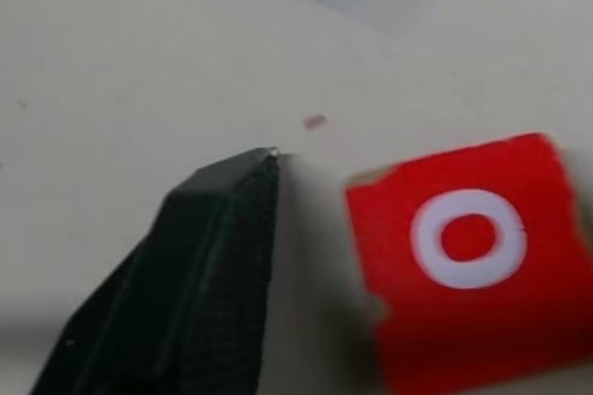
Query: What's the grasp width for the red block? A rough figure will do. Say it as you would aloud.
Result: Thirty millimetres.
